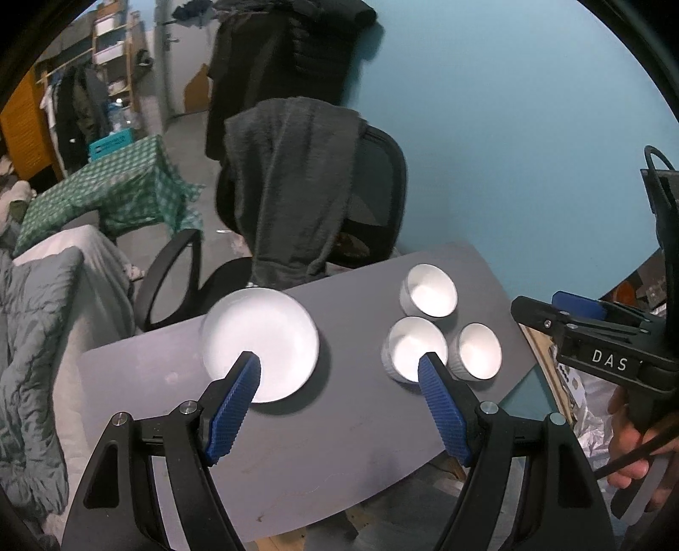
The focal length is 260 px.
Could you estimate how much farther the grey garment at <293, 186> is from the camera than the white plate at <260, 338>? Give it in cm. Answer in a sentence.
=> Depth difference is 14.7cm.
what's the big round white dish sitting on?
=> the grey table
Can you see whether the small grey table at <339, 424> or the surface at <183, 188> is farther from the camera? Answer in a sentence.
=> That's the surface at <183, 188>.
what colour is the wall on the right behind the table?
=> light blue
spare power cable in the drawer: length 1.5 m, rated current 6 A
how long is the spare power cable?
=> The spare power cable is 1.5 m long.
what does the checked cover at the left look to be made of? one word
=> fabric
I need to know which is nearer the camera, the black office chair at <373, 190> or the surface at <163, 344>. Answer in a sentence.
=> I'd say the surface at <163, 344>.
